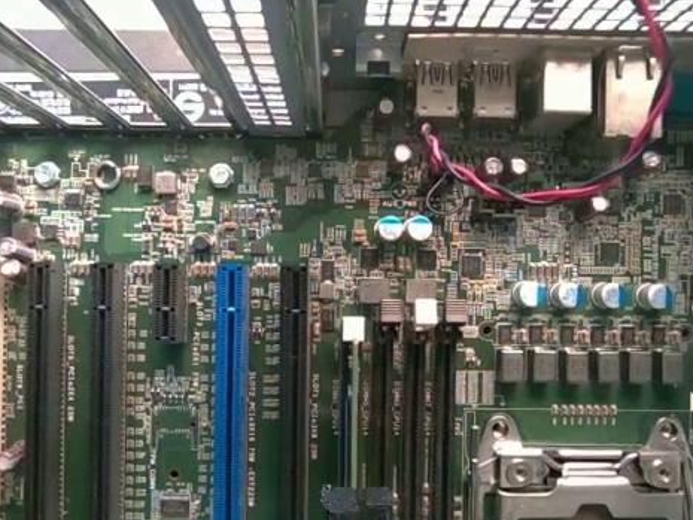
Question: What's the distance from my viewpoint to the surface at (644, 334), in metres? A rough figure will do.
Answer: 0.20 metres.

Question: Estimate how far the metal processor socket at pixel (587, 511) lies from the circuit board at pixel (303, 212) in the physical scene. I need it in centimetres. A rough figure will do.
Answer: 14 centimetres.

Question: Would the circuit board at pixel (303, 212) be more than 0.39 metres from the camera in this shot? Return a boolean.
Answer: False

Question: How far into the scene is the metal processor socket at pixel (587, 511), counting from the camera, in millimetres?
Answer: 190 millimetres.

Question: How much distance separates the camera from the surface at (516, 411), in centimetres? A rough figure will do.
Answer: 19 centimetres.

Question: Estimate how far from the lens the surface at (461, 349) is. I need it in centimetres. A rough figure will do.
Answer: 19 centimetres.

